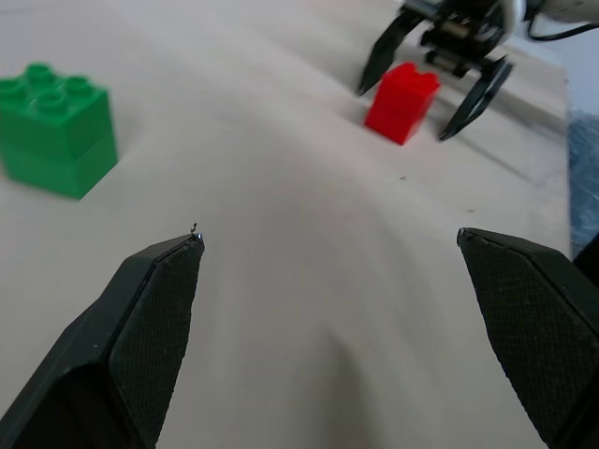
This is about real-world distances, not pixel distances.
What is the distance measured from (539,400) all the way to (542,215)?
0.20m

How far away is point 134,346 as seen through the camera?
0.06 metres

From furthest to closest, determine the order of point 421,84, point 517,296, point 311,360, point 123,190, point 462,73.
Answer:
1. point 462,73
2. point 421,84
3. point 123,190
4. point 311,360
5. point 517,296

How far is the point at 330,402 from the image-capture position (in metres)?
0.12

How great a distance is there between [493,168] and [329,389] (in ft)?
0.69

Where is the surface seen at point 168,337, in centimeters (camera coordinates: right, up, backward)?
(-2.7, -2.3, -7.4)

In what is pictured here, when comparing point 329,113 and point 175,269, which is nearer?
point 175,269

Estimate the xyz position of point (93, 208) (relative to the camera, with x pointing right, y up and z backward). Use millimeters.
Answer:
(-91, 8, -162)

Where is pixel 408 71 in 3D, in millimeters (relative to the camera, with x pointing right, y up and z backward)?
(71, 101, -239)

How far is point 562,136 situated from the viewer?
0.34 metres

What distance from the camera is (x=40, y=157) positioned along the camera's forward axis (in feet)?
0.48

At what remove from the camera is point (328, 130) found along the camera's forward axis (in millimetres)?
247

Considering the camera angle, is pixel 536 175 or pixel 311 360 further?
pixel 536 175

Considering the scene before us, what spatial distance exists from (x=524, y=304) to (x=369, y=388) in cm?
7.2

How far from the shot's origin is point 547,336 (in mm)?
66

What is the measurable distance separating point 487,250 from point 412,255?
91 mm

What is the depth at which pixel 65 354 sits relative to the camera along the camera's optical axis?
56mm

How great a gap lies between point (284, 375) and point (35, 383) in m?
0.08

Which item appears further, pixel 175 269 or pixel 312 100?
pixel 312 100

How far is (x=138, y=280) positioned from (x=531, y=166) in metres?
0.30

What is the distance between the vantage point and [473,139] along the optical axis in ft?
0.93

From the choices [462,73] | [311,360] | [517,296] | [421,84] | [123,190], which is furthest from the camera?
[462,73]

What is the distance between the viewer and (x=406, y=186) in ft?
0.73
